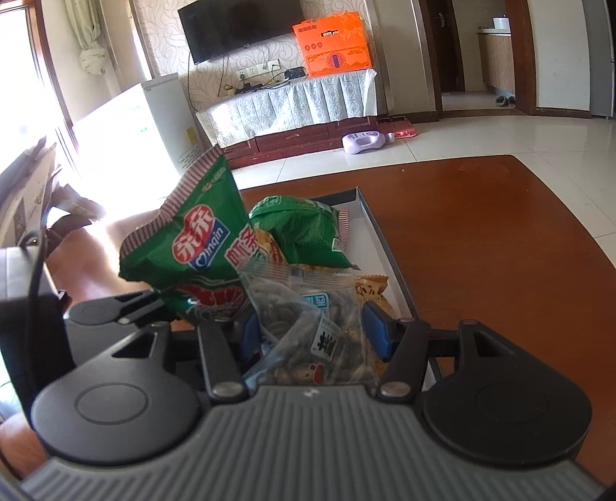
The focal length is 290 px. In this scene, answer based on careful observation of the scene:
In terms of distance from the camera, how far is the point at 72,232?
26.82 inches

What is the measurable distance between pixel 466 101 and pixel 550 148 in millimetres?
1279

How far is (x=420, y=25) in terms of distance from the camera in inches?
60.56

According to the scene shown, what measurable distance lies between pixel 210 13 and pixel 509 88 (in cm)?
283.4

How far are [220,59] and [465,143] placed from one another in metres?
1.923

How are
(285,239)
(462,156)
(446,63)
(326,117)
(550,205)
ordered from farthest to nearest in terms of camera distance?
(446,63) → (326,117) → (462,156) → (550,205) → (285,239)

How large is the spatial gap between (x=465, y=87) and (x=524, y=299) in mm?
3574

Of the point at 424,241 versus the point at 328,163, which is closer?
the point at 424,241

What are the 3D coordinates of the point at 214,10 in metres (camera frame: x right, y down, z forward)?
(-0.740, -1.726, 1.554)

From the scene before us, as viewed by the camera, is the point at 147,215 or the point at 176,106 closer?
the point at 147,215

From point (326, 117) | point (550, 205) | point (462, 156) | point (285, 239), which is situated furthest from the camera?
point (326, 117)

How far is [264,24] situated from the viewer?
164.0cm

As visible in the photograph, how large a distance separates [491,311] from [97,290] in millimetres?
533

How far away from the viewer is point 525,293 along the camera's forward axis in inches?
7.80

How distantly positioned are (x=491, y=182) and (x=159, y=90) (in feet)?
6.984

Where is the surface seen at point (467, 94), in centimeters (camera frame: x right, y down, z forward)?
(173.5, -161.3, 257.5)

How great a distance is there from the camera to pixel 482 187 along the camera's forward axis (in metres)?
0.337

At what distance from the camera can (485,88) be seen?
2.684 metres

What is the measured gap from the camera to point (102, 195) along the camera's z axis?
2015 millimetres

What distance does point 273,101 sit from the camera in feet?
5.562

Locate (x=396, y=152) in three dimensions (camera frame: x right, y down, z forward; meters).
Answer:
(0.500, -0.513, 1.607)

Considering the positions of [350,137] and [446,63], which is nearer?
[350,137]

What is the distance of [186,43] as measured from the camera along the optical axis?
1.794 metres
